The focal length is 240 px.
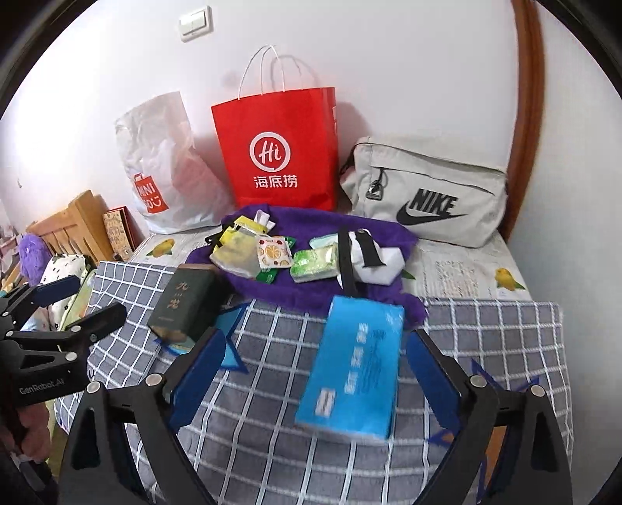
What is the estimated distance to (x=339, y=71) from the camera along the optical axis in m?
0.40

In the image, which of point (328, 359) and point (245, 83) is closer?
point (328, 359)

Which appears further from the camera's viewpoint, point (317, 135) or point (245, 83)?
point (245, 83)

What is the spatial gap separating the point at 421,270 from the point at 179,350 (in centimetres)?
41.4

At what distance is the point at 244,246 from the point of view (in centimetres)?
41.0

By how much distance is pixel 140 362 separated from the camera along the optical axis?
0.28 meters

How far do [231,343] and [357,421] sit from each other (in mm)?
206

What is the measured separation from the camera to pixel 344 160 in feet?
1.74

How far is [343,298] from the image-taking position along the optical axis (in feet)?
0.94

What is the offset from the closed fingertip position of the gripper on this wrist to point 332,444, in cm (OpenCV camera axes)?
(1.7, 15.9, 7.6)

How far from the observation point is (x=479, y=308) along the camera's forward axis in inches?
11.74

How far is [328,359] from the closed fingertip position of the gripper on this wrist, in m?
0.12

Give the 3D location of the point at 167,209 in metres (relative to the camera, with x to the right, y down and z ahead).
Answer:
(-0.329, -0.122, 0.446)

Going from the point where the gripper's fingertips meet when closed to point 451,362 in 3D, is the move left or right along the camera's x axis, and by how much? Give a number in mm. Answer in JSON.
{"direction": "right", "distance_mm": 52}

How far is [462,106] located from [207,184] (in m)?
0.62

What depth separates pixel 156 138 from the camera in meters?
0.35

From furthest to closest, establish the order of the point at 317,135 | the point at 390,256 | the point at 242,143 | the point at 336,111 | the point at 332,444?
the point at 336,111, the point at 242,143, the point at 317,135, the point at 390,256, the point at 332,444

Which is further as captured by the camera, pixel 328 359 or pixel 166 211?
pixel 166 211

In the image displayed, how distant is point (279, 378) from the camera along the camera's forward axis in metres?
0.27

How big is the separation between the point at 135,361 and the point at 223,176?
18.79 inches

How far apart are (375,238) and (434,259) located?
0.12 meters

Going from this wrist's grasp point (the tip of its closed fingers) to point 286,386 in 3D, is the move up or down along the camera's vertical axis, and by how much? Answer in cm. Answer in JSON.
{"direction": "down", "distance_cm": 11.2}

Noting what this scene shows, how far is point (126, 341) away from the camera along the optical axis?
305 mm

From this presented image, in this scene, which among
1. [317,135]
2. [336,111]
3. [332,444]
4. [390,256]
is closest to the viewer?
[332,444]

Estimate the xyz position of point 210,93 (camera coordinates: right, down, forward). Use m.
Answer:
(-0.260, -0.421, 0.437)

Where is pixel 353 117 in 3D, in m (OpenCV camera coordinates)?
(0.085, -0.334, 0.468)

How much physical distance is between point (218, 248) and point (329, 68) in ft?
1.47
